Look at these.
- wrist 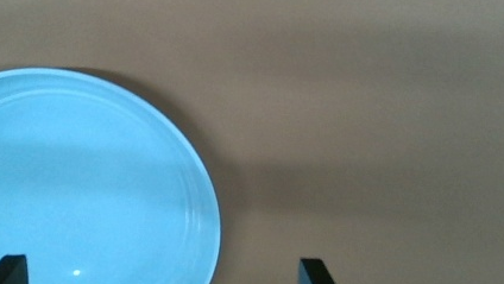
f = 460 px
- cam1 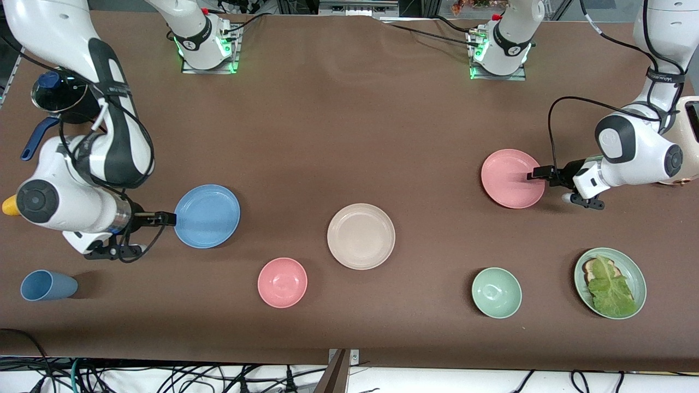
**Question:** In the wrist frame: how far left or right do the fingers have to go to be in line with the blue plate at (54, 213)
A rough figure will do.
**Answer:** Just about 8 cm left.

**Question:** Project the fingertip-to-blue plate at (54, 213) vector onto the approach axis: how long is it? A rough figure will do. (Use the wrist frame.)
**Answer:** Roughly 13 cm ahead of the tips.

